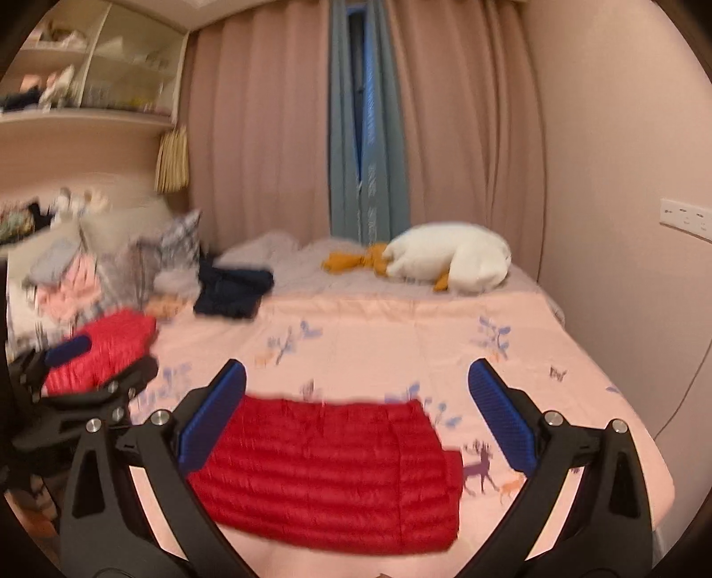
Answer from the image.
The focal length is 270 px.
How much distance separates the camera from point (253, 351), in inches?
=> About 28.4 inches from the camera.
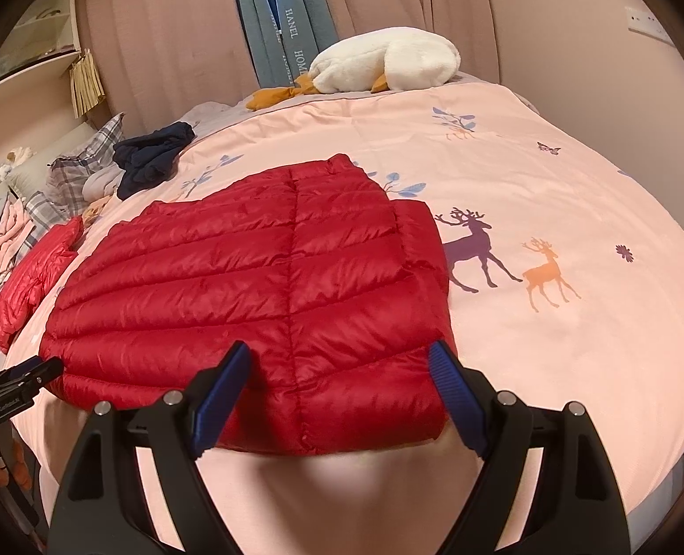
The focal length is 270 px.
How much distance separates the camera from point (300, 196), in inches?
=> About 7.9 inches from the camera.
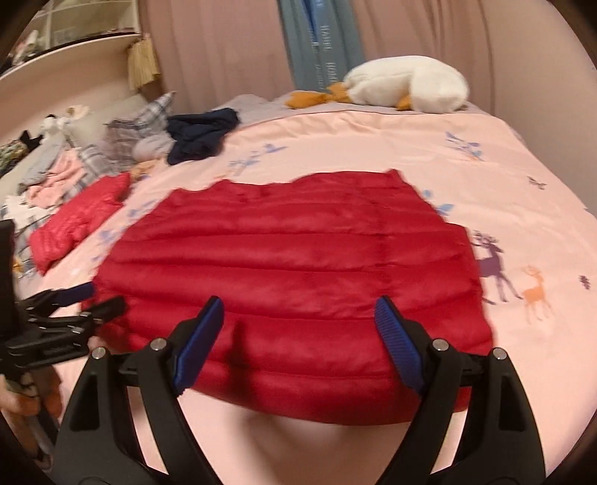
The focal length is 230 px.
How much distance separates the camera from point (170, 282), in inches?
=> About 6.2 inches from the camera.
